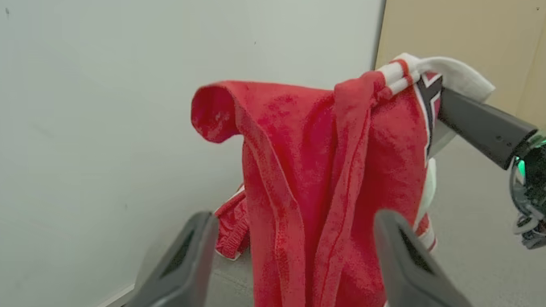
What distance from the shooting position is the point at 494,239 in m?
0.511

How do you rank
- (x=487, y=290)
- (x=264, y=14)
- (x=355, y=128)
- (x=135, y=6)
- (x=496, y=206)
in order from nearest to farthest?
(x=355, y=128) → (x=487, y=290) → (x=496, y=206) → (x=135, y=6) → (x=264, y=14)

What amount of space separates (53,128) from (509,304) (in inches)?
26.26

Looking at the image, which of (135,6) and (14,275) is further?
(135,6)

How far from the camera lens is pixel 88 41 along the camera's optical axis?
2.061 feet

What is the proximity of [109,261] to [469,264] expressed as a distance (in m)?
0.637

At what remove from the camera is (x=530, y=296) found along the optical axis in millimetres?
434

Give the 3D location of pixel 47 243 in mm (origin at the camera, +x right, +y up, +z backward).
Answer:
(-369, -148, -635)

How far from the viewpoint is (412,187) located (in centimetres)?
20.4

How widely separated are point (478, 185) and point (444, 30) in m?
1.076

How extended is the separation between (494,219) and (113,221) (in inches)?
25.85

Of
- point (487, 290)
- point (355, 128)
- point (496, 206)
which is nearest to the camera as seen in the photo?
point (355, 128)

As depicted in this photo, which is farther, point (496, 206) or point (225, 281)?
point (496, 206)

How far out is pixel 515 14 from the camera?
4.605 ft

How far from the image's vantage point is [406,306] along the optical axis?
8.0 centimetres

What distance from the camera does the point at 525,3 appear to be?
1377 mm

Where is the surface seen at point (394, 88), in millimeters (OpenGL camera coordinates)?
(66, 35, -214)

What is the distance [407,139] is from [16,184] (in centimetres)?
58.2

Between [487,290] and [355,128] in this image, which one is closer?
[355,128]

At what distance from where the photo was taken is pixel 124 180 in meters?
0.745

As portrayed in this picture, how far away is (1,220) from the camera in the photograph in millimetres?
565

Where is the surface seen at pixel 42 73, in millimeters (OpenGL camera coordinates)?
(-332, 114, -580)

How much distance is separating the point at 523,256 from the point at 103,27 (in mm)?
706
